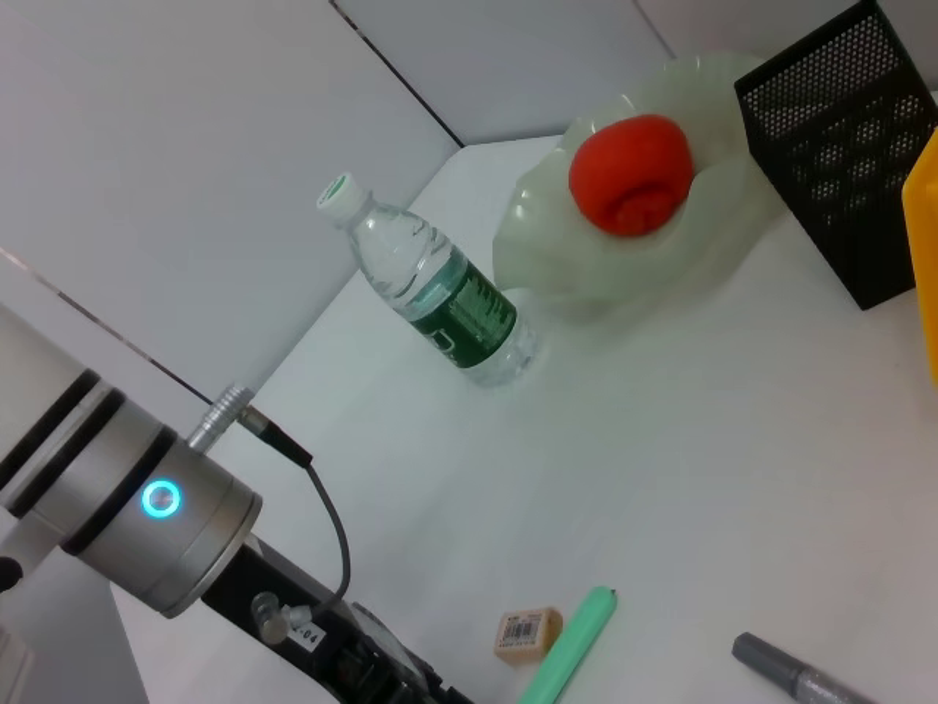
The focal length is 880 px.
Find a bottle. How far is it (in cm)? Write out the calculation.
Location: (441, 286)
Edges: (328, 188), (523, 370)
Apparent size = sqrt((523 - 328)^2 + (370 - 188)^2) = 267 px
Actual size: about 18.2 cm
Distance from the camera = focal length * actual size / apparent size = 880 * 18.2 / 267 = 60.0 cm
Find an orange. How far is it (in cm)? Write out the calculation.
Location: (630, 175)
Edges: (573, 197), (692, 158)
Apparent size = sqrt((692 - 573)^2 + (197 - 158)^2) = 125 px
Actual size: about 8.5 cm
Distance from the camera = focal length * actual size / apparent size = 880 * 8.5 / 125 = 59.8 cm
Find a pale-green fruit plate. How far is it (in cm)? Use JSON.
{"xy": [586, 286], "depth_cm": 57.7}
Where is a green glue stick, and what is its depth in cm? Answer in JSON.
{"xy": [570, 668], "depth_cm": 41.6}
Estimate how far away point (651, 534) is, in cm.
44.3
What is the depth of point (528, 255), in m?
0.645
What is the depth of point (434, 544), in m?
0.563
